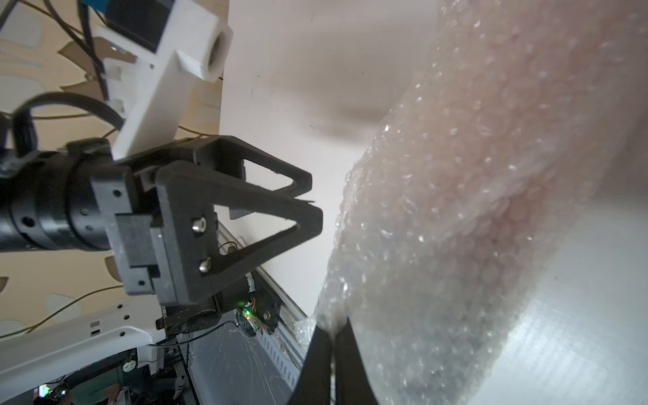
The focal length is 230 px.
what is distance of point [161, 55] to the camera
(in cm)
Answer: Around 12.2 cm.
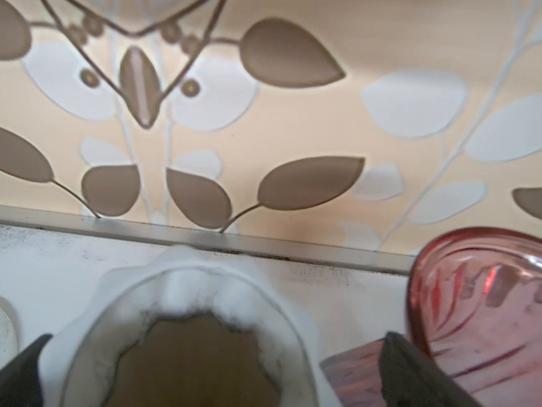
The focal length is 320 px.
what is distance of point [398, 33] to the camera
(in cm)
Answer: Around 23.7 cm.
